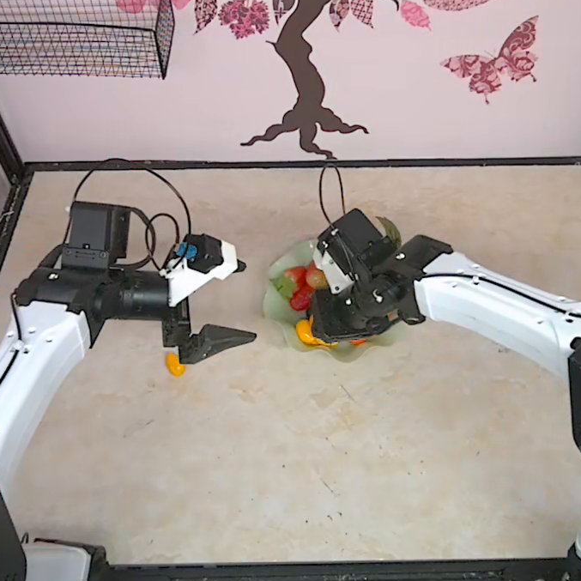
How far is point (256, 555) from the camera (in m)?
0.798
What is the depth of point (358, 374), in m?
0.952
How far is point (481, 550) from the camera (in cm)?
80.3
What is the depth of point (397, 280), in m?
0.652
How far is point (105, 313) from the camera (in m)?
0.609
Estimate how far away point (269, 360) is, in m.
0.972
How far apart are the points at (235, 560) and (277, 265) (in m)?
0.421
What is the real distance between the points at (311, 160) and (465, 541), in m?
0.727
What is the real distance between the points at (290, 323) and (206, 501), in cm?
28.0
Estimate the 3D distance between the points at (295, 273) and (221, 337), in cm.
31.8
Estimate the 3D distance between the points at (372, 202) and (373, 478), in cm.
50.6
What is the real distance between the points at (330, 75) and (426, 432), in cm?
63.3
